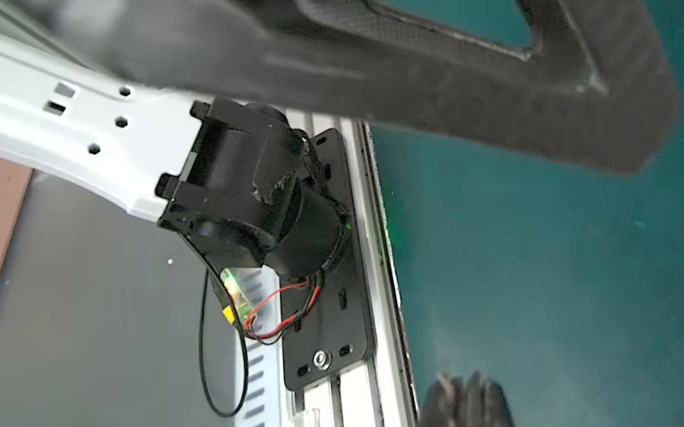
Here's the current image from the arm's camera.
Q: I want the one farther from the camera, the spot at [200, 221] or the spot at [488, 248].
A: the spot at [488, 248]
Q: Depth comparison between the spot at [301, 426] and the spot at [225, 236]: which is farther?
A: the spot at [301, 426]
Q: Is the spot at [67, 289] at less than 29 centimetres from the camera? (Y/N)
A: N
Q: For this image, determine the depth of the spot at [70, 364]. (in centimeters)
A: 55.8 centimetres
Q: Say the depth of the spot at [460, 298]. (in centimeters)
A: 36.7 centimetres
